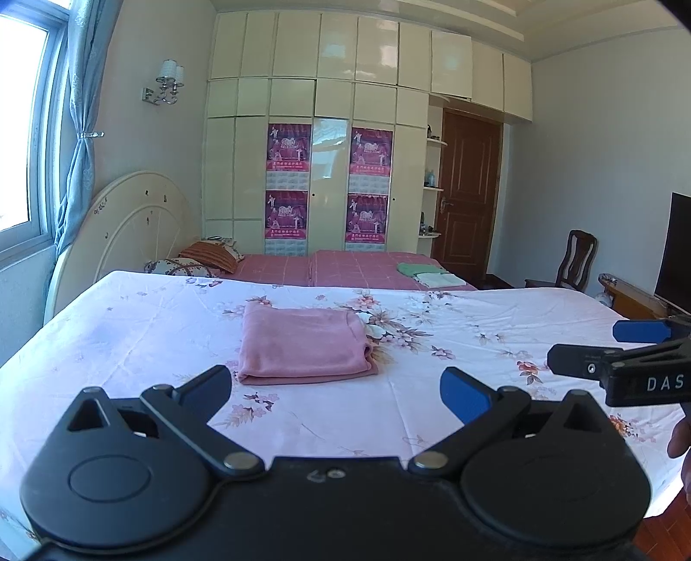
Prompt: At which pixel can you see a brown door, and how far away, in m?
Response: <469, 194>, 3.44 m

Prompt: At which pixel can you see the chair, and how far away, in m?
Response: <577, 261>, 2.34 m

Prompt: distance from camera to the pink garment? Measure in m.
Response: Roughly 0.60 m

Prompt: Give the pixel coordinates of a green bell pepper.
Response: I can't spot any green bell pepper.

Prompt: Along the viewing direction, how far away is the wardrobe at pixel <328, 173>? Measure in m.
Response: Roughly 2.79 m

